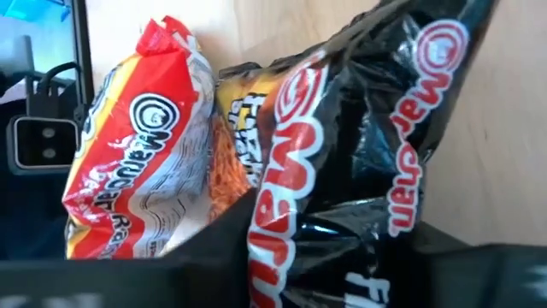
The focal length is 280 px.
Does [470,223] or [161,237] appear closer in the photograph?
[470,223]

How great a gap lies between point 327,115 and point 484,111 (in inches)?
2.82

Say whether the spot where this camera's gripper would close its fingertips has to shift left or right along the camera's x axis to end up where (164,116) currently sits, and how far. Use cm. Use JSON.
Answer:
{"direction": "left", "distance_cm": 5.5}

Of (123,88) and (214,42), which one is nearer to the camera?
(123,88)

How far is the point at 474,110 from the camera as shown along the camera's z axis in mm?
96

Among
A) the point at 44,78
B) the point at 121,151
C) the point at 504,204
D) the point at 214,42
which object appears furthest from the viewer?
the point at 44,78

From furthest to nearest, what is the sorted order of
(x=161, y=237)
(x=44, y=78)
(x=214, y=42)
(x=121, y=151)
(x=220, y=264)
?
(x=44, y=78)
(x=214, y=42)
(x=161, y=237)
(x=121, y=151)
(x=220, y=264)

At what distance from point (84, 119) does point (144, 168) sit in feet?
0.594

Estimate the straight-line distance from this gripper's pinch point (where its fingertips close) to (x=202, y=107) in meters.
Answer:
0.058

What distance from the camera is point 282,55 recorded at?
0.140 meters

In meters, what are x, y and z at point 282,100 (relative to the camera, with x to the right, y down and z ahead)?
(0.002, -0.013, 0.066)

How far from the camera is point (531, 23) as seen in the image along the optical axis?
8.7 cm

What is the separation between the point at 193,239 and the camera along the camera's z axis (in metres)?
0.066

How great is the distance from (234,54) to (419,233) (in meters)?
0.131

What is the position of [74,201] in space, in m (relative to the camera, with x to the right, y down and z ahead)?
(-0.086, 0.020, 0.120)

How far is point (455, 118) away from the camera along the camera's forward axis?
9.9cm

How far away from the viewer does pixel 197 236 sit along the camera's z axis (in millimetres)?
67

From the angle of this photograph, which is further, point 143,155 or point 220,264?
point 143,155

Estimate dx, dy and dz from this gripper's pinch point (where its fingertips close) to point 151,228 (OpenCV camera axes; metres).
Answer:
(-0.069, 0.017, 0.025)

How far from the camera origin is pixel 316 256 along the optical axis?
0.198 ft

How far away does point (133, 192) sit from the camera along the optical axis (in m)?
0.127

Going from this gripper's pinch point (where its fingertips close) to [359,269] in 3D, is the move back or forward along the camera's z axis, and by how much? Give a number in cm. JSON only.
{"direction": "back", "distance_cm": 4.9}

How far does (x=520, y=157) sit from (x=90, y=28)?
32.6cm

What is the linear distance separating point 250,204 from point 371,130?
4.5 cm

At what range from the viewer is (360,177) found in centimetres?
5.8

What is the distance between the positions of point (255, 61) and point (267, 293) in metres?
0.117

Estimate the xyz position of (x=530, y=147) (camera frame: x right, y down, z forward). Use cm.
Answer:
(8.1, -0.2, 8.8)
